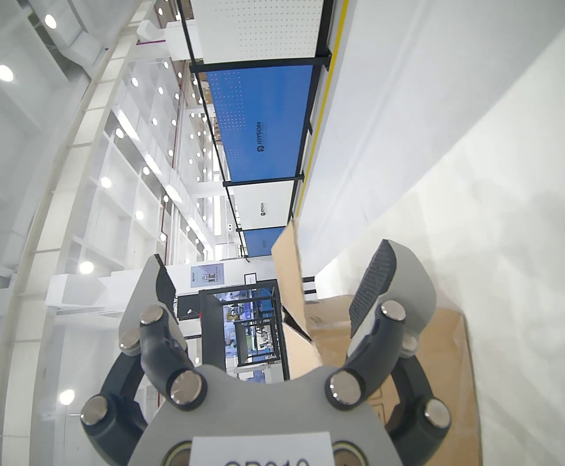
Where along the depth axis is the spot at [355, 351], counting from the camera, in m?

Its depth is about 0.067 m.

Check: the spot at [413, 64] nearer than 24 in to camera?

No

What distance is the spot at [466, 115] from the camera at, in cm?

About 70.3 cm from the camera.

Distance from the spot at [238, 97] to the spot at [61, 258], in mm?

Approximately 3362 mm.

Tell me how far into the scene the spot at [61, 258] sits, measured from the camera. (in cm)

The depth is 294.2 cm.

